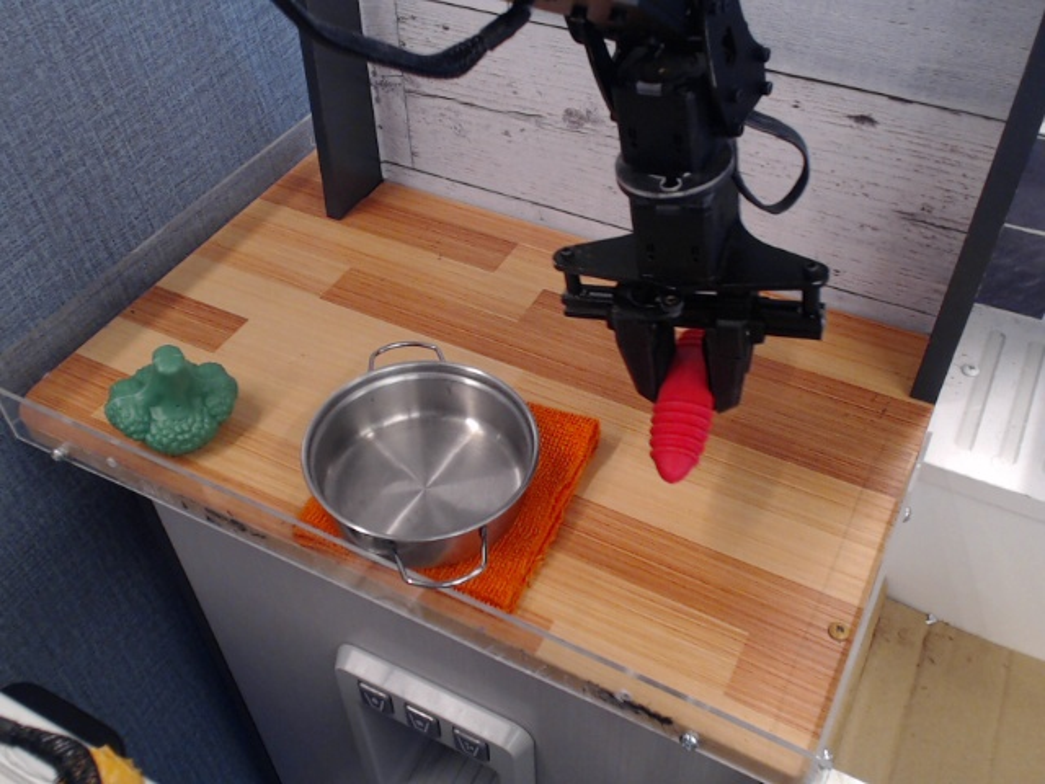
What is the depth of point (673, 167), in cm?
32.8
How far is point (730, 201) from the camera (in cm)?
36.7
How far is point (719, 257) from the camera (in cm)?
36.0
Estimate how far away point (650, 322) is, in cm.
38.4
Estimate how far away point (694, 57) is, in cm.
31.7
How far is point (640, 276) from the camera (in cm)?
37.0
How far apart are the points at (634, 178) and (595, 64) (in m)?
0.04
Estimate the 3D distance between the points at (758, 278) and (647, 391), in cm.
7.4
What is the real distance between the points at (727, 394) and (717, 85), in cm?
13.3
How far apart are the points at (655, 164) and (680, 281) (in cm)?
5.0
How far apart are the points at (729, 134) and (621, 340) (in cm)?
9.7
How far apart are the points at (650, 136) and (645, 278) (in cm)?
6.1
